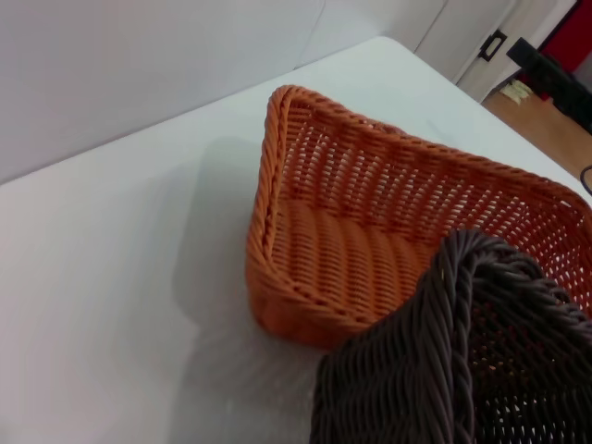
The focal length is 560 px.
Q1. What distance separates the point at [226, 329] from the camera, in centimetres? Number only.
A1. 38.2

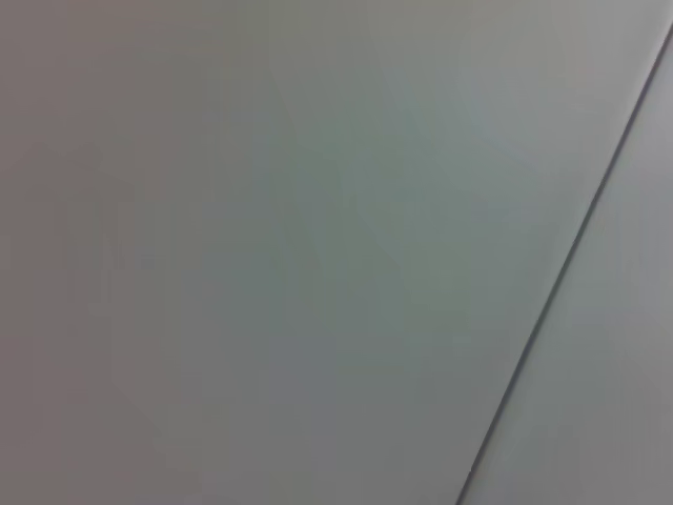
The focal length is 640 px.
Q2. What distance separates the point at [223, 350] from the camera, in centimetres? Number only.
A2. 33.9

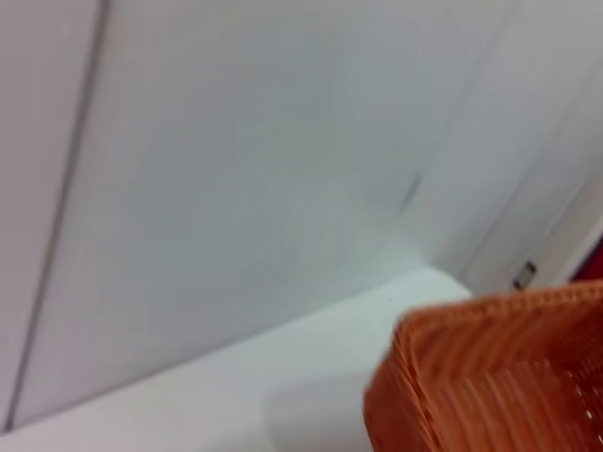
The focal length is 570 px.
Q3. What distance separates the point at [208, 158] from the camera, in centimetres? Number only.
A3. 37.9

